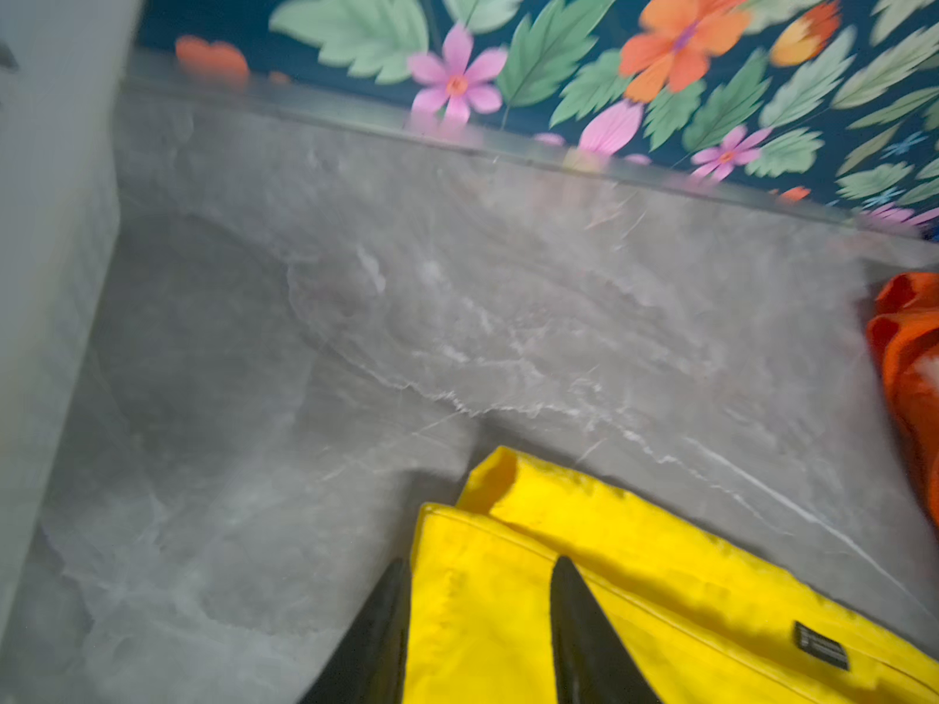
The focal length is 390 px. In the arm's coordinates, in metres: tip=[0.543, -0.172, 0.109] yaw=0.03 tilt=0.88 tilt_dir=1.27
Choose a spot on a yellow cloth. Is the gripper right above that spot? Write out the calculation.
Yellow cloth: at (703, 609)
Going straight down, the gripper lands at: (403, 550)
Gap right in the image ≈ 0.169 m
Gap up in the image ≈ -0.034 m
Image right, in the arm's axes = (cos(yaw), sin(yaw)) = (cos(0.03), sin(0.03)) = (1.000, 0.030)
Image up, in the arm's axes = (-sin(yaw), cos(yaw)) = (-0.030, 1.000)
Move = gap right × image right + gap up × image up = 0.169 × (1.000, 0.030) + (-0.034) × (-0.030, 1.000) = (0.170, -0.029) m
Goal = tip + move = (0.543, -0.172) + (0.170, -0.029) = (0.713, -0.201) m
Length of the move = √(0.170² + (-0.029)²) = 0.172 m
Lined up (within 0.02 m)? 0.172 ≥ 0.02, so no
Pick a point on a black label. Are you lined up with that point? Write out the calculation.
Black label: at (813, 643)
Going straight down, the gripper lands at: (403, 550)
Gap right in the image ≈ 0.255 m
Gap up in the image ≈ -0.058 m
Image right, in the arm's axes = (cos(yaw), sin(yaw)) = (cos(0.03), sin(0.03)) = (1.000, 0.030)
Image up, in the arm's axes = (-sin(yaw), cos(yaw)) = (-0.030, 1.000)
Move = gap right × image right + gap up × image up = 0.255 × (1.000, 0.030) + (-0.058) × (-0.030, 1.000) = (0.257, -0.050) m
Goal = tip + move = (0.543, -0.172) + (0.257, -0.050) = (0.800, -0.222) m
Length of the move = √(0.257² + (-0.050)²) = 0.262 m
Lined up (within 0.02 m)? 0.262 ≥ 0.02, so no
